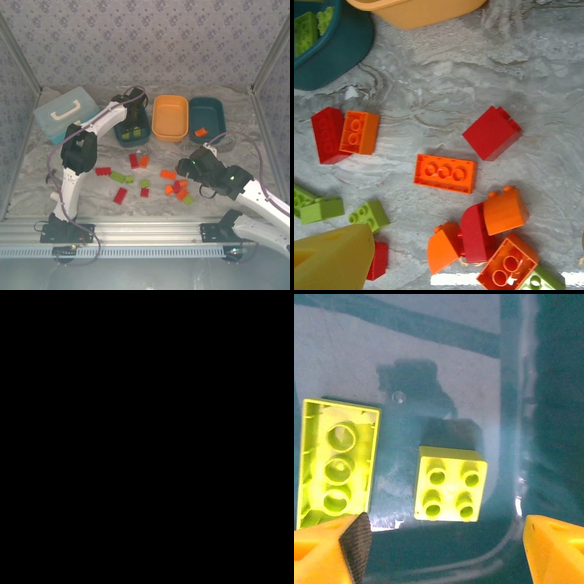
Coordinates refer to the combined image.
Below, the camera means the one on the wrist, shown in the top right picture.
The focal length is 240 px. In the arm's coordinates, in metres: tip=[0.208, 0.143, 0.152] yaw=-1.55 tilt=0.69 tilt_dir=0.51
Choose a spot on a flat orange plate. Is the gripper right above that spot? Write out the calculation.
Flat orange plate: pixel (445, 173)
Where the gripper would land: (533, 201)
Gap right in the image ≈ -0.084 m
Gap up in the image ≈ 0.028 m
Image right, in the arm's axes = (cos(yaw), sin(yaw)) = (cos(-1.55), sin(-1.55)) = (0.021, -1.000)
Image up, in the arm's axes = (-sin(yaw), cos(yaw)) = (1.000, 0.021)
Move = gap right · image right + gap up · image up = -0.084 · (0.021, -1.000) + 0.028 · (1.000, 0.021) = (0.026, 0.085) m
Target = tip + move = (0.208, 0.143) + (0.026, 0.085) = (0.234, 0.228) m
Length of the move = √(0.026² + 0.085²) = 0.089 m
Lined up (within 0.02 m)? 0.089 ≥ 0.02, so no
